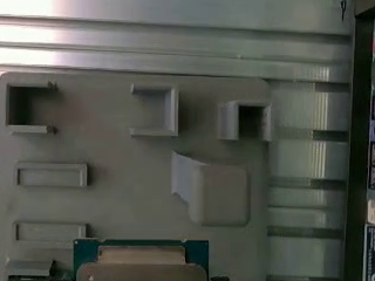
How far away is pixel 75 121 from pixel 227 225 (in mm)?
173

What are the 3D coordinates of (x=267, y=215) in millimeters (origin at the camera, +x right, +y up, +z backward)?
(63, -61, -395)

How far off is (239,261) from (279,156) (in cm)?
9.0

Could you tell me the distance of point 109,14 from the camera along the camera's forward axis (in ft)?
1.21

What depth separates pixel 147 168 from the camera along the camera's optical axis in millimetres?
371

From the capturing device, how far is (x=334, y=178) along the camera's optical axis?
0.40m

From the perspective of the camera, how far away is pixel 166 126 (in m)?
0.36

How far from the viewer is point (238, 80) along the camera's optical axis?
38.1cm

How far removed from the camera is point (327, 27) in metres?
0.40

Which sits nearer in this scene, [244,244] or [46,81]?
[46,81]

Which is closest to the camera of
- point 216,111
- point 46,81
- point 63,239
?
point 46,81

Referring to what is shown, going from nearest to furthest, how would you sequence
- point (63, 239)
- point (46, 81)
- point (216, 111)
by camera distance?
1. point (46, 81)
2. point (63, 239)
3. point (216, 111)

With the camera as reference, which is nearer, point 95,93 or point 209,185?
point 209,185

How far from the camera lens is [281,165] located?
0.40 metres

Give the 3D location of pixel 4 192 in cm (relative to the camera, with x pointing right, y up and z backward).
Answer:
(-14.4, -4.2, -35.3)

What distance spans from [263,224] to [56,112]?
187 millimetres

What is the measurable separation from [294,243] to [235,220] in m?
0.18

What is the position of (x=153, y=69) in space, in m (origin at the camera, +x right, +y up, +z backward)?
(-0.027, 0.058, -0.376)

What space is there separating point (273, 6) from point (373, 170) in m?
0.15

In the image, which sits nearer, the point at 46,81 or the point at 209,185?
the point at 209,185

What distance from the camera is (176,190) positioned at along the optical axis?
14.51 inches

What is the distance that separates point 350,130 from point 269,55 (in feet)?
0.28

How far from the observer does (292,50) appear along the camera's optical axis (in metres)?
0.39
